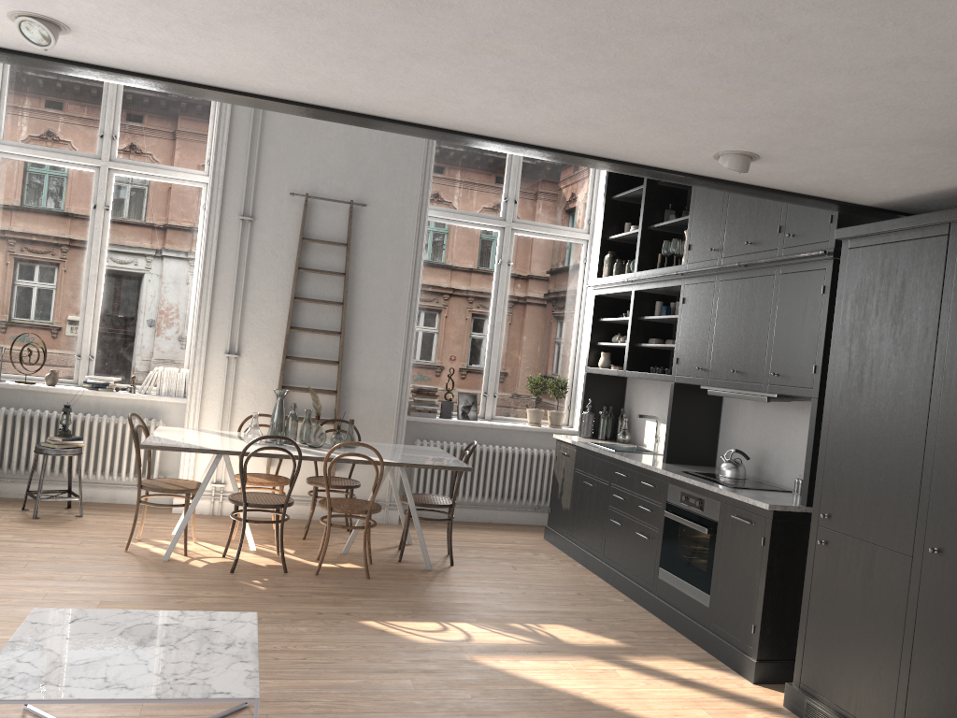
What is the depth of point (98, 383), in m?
7.035
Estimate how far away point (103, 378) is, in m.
7.050
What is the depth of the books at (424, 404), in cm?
780.7
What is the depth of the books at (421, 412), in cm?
779.0
